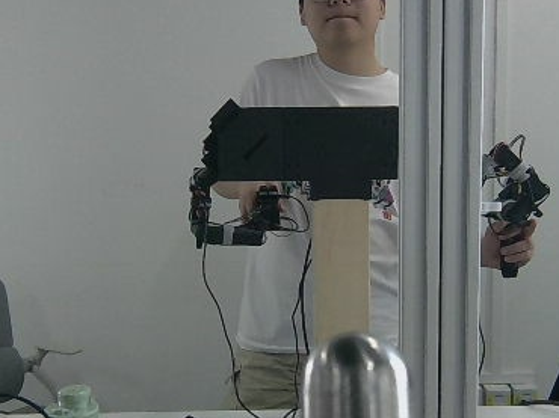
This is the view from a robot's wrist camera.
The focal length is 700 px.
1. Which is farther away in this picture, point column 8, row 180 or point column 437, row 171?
Point column 8, row 180 is the more distant one.
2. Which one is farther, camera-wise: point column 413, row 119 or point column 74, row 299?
Point column 74, row 299 is deeper.
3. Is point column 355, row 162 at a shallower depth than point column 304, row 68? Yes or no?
Yes.
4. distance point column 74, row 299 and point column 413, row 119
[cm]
Roughly 210 cm.
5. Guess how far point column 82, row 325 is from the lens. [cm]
Looks like 244 cm.
